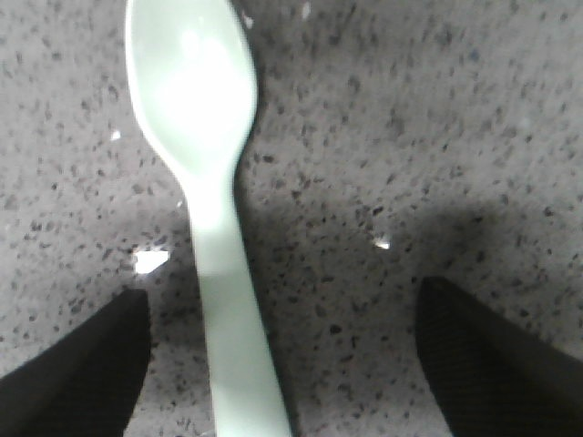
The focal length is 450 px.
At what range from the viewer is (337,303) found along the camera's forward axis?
12.8 cm

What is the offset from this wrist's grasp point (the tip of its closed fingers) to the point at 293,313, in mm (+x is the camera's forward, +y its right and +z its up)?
(8, 3, -3)

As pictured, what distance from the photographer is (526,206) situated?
123 mm

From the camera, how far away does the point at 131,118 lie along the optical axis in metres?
0.13

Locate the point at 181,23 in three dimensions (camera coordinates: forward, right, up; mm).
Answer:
(113, -25, 44)

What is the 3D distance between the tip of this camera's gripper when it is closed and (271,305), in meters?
0.009

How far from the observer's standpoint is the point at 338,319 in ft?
0.42

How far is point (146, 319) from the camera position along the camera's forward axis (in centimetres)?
10.6

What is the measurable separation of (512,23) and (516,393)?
94mm

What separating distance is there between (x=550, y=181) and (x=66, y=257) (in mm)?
136

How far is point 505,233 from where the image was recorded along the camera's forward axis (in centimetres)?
12.4

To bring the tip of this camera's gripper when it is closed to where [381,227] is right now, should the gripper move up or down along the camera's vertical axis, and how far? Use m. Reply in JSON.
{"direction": "up", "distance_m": 0.022}

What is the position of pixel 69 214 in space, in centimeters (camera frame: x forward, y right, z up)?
(13.1, -6.1, -0.4)

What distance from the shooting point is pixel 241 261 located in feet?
0.39

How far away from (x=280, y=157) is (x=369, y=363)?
64mm

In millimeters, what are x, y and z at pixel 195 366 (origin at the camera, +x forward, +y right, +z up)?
(131, -25, -49)

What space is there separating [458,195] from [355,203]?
0.03 metres

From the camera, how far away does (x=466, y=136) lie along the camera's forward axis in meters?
0.12

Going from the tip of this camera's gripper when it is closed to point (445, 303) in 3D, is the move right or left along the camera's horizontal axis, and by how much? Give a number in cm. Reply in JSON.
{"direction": "right", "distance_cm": 3.6}

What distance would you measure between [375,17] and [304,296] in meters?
0.08

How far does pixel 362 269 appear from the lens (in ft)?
0.42
